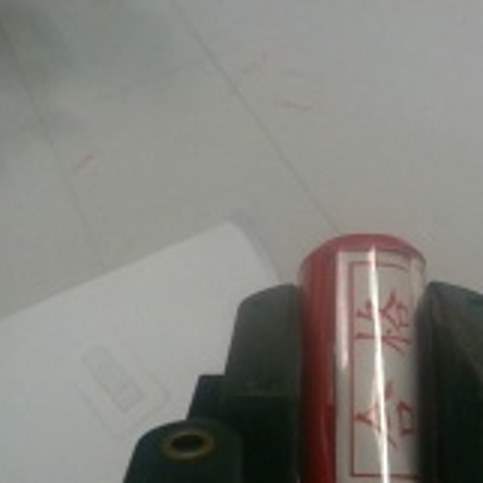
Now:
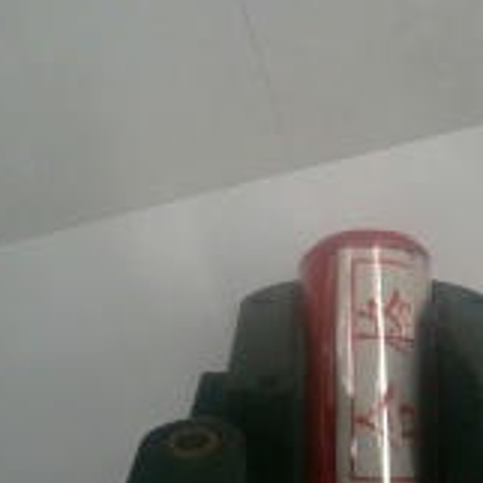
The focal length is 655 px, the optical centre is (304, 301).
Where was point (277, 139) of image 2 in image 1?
[97, 263]
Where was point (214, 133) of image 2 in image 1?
[63, 268]
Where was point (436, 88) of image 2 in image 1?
[183, 220]
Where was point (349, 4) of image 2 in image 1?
[134, 192]
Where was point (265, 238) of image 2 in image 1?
[91, 311]
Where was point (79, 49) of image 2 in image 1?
out of view
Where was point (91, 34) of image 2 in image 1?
out of view
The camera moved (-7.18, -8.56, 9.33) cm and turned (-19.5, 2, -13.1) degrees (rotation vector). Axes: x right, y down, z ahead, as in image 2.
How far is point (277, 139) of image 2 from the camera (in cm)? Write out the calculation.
In image 1: (97, 263)
Lens distortion: small
Corrected for the turn = (97, 263) rotated by (19.5, -2, 13.1) degrees = (93, -31)
Shift in x = 93 - 277 = -184 px
Pixels from centre = 93 - 304 = -211 px
Depth = (focal length * move right - pixels from centre * move ahead) / shift = (655 * (-7.18) - (-211) * 9.33) / (-184) = (-4702.9 - (-1968.63)) / (-184) = -2734.27 / (-184) = 14.9 cm
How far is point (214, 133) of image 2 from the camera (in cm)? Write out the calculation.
In image 1: (63, 268)
Lens distortion: small
Corrected for the turn = (63, 268) rotated by (19.5, -2, 13.1) degrees = (55, -34)
Shift in y = -34 - 133 = -167 px
Pixels from centre = -34 - 301 = -335 px
Depth = (focal length * move down - pixels from centre * move ahead) / shift = (655 * (-8.56) - (-335) * 9.33) / (-167) = (-5606.8 - (-3125.55)) / (-167) = -2481.25 / (-167) = 14.9 cm
